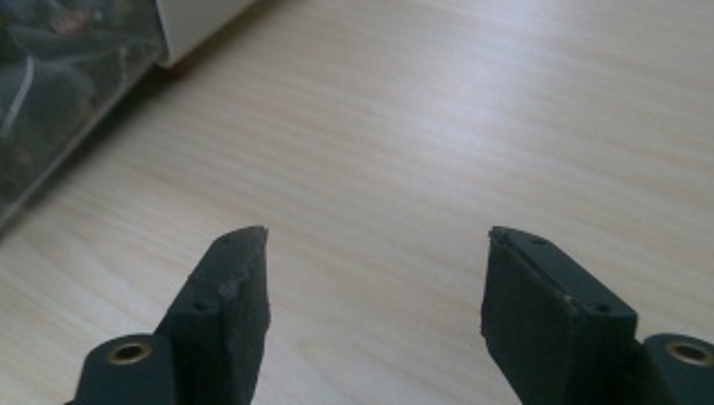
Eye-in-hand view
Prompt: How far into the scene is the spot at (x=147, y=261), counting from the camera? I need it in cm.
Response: Roughly 17.2 cm.

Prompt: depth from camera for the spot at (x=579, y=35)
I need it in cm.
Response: That's 28.9 cm.

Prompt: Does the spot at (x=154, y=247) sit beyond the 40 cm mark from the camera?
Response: No

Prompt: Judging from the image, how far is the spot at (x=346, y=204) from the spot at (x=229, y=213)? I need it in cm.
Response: Somewhere around 4.6 cm.

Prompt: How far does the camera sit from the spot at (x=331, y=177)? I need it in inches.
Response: Somewhere near 8.1 in.

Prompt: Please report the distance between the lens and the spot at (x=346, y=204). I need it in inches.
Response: 7.7 in.

